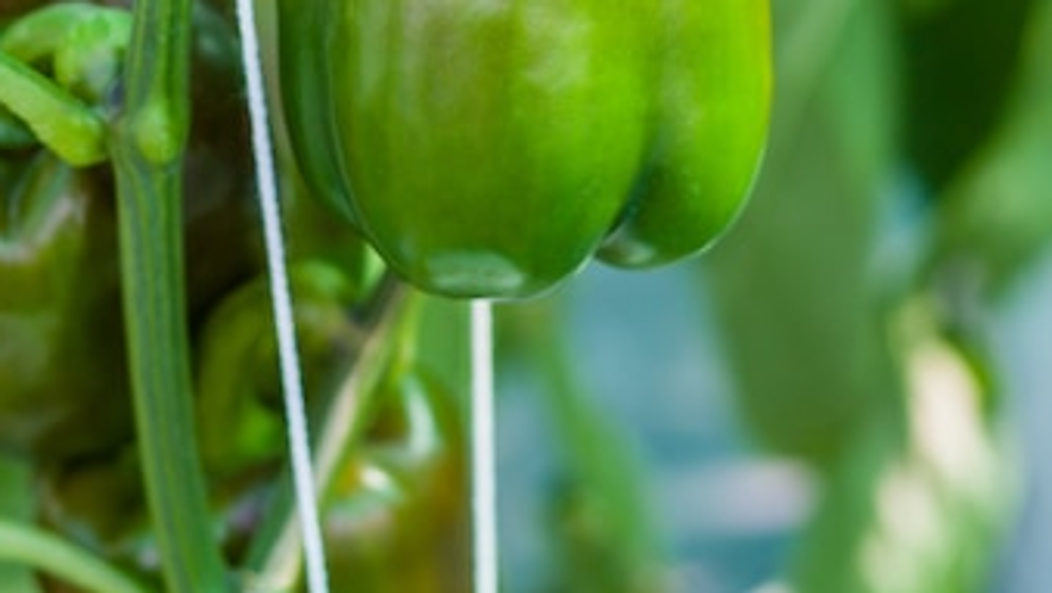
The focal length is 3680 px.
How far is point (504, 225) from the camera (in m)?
0.631
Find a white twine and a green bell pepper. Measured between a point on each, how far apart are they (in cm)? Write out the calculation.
White twine: pixel (283, 321), depth ≈ 65.4 cm
Green bell pepper: pixel (529, 57), depth ≈ 62.7 cm
Offset in the image plane ≈ 6.5 cm
Depth offset = 65.4 − 62.7 = 2.7 cm
Straight-line distance = √(offset in the image plane² + depth offset²) = √(6.5² + 2.7²) = 7.0 cm
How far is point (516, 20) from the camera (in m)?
0.626
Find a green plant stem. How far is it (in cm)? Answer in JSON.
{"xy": [166, 398], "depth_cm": 67.5}
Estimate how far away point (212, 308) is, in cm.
72.9
